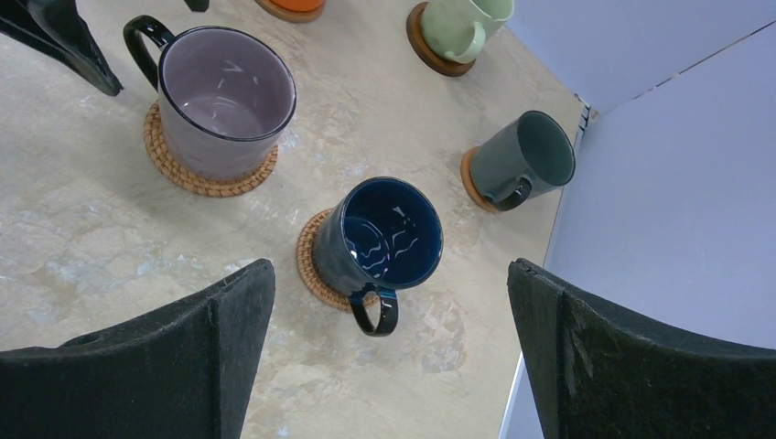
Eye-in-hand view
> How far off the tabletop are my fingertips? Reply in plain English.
The drop is 21.5 cm.
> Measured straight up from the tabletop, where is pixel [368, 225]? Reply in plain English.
It's 1.9 cm up.
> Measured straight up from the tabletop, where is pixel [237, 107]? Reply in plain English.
It's 2.7 cm up.
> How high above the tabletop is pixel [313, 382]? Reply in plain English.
It's 0.0 cm up.
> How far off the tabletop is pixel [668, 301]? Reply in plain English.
Its height is 13.5 cm.
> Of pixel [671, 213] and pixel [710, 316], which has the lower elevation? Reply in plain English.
It's pixel [671, 213].
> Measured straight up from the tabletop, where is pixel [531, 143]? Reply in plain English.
Its height is 6.7 cm.
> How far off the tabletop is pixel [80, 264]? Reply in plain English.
It's 0.0 cm up.
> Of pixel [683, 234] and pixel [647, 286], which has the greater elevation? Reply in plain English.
Pixel [683, 234] is higher.
